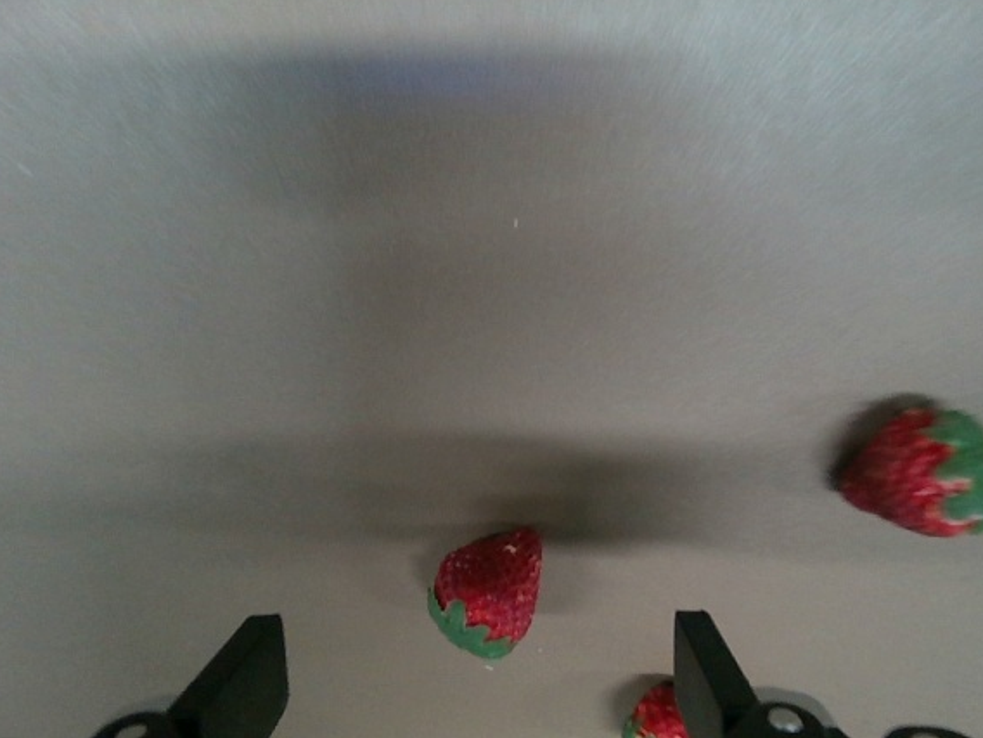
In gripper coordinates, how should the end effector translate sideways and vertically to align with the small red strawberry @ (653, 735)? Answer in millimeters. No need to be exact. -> right 51 mm and down 55 mm
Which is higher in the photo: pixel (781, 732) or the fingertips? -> the fingertips
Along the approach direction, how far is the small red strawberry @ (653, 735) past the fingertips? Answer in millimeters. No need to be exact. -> roughly 37 mm
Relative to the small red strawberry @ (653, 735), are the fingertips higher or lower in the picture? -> higher
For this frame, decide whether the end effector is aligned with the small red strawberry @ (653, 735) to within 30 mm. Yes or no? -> no
